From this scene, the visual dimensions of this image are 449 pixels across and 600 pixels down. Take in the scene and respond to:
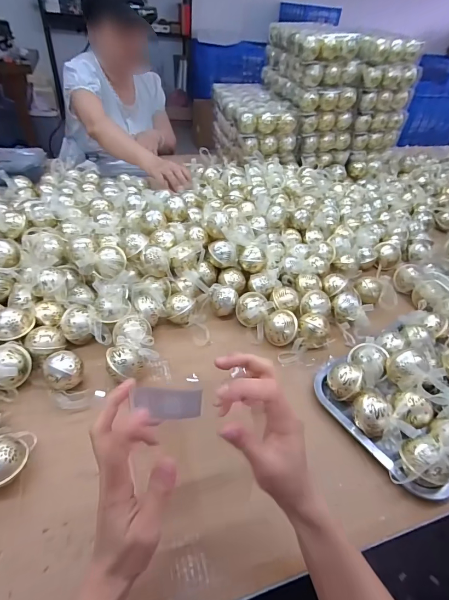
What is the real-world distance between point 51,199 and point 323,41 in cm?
77.6

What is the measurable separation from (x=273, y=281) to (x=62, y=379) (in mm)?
388

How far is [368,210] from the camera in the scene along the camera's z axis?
923mm

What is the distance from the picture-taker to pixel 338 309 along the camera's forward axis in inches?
24.29

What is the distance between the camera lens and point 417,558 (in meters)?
1.04

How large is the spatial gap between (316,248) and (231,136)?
0.52m

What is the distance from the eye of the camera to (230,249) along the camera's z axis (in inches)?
25.13

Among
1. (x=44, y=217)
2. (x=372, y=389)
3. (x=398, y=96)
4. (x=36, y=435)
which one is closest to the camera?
(x=36, y=435)

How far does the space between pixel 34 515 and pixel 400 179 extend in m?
1.26

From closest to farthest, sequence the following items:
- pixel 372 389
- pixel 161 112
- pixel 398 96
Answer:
pixel 372 389 → pixel 398 96 → pixel 161 112

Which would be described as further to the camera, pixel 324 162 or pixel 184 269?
pixel 324 162

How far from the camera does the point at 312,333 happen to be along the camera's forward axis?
1.857ft

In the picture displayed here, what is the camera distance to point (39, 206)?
2.272ft

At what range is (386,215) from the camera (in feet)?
2.99

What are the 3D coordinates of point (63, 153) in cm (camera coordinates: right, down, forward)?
(-60.4, -55.1, 126.8)

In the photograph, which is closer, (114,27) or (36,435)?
(36,435)

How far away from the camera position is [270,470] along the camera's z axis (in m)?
0.27

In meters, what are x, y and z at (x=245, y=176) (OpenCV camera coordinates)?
(0.056, -0.325, 0.890)

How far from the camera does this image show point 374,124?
1.05 meters

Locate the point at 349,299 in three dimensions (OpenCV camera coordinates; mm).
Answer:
(228, -1, 618)

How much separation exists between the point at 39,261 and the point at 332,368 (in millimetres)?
490

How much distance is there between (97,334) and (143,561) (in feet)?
1.08
